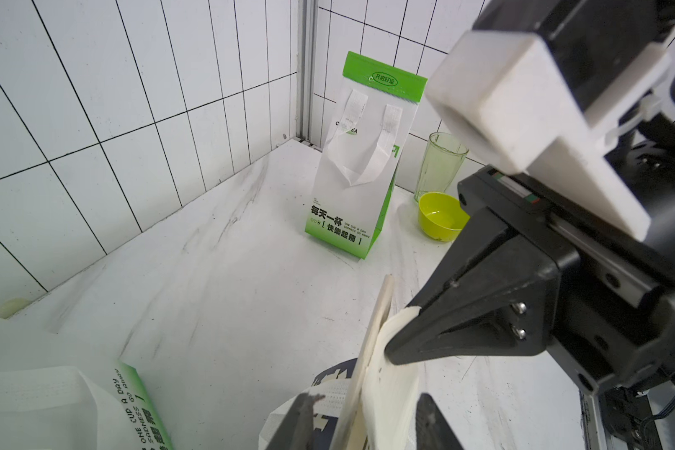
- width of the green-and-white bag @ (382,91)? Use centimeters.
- Approx. 11.8 cm.
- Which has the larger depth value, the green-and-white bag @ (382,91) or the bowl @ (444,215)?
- The bowl.
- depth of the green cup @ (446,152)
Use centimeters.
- Approx. 53.9 cm.
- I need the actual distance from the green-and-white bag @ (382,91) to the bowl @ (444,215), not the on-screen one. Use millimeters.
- Approx. 296 mm.
